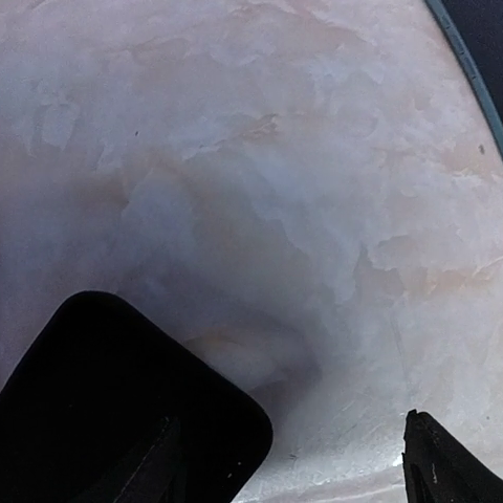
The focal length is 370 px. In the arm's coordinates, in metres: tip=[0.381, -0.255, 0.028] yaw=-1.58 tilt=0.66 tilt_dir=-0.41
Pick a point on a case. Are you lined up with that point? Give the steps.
Case: at (110, 409)
Going straight down, the gripper lands at: (275, 416)
Gap right in the picture ≈ -0.052 m
Gap up in the picture ≈ 0.006 m
Picture right, in the arm's axes = (cos(yaw), sin(yaw)) = (cos(-1.58), sin(-1.58)) = (-0.009, -1.000)
Picture up, in the arm's axes = (-sin(yaw), cos(yaw)) = (1.000, -0.009)
Move = gap right · picture right + gap up · picture up = -0.052 · (-0.009, -1.000) + 0.006 · (1.000, -0.009) = (0.006, 0.052) m
Goal = tip + move = (0.381, -0.255) + (0.006, 0.052) = (0.387, -0.203) m
Length of the move = √(0.006² + 0.052²) = 0.052 m
Lined up (within 0.02 m)? 0.052 ≥ 0.02, so no
